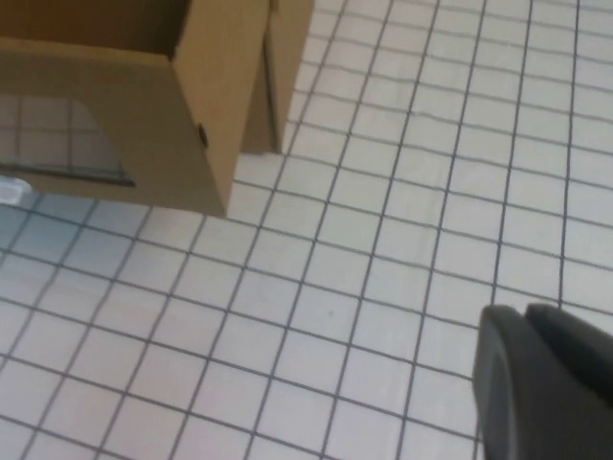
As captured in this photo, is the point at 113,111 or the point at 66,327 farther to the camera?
the point at 66,327

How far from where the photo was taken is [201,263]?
46.2 cm

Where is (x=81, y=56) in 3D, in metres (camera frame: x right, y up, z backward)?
(-0.084, 0.070, -0.228)

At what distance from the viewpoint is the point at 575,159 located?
1.662 ft

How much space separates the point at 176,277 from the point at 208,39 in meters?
0.233

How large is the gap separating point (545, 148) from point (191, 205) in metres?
0.340

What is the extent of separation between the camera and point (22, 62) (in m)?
0.235

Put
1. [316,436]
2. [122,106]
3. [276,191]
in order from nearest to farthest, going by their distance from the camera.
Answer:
[122,106], [316,436], [276,191]

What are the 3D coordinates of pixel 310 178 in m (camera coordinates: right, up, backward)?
(0.011, 0.050, -0.504)

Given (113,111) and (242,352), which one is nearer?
(113,111)

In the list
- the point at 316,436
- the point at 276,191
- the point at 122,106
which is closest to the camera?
the point at 122,106

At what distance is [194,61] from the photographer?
9.79 inches

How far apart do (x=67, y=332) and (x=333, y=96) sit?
314 mm

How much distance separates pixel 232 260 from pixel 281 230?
0.048 metres

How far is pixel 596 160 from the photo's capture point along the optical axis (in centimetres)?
50.6

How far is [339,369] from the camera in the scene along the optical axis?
413mm

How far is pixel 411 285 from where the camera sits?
44.7 centimetres

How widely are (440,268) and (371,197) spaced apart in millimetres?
85

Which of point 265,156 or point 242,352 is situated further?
point 265,156

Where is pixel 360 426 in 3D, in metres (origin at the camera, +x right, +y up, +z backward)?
(0.042, -0.128, -0.390)

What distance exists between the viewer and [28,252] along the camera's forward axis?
473mm

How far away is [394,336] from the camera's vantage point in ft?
1.392

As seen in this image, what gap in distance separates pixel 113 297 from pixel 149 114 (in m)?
0.231
